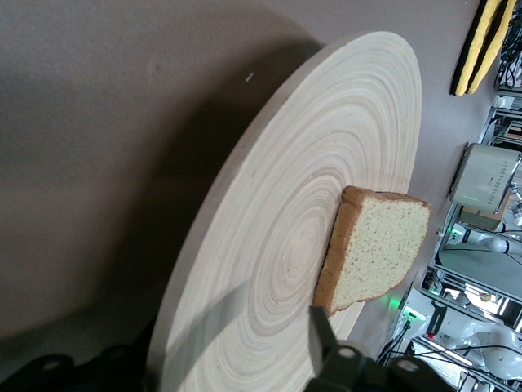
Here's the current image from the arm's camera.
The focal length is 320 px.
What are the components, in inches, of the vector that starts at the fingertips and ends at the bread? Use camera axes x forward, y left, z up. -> (5.0, -4.7, 0.6)
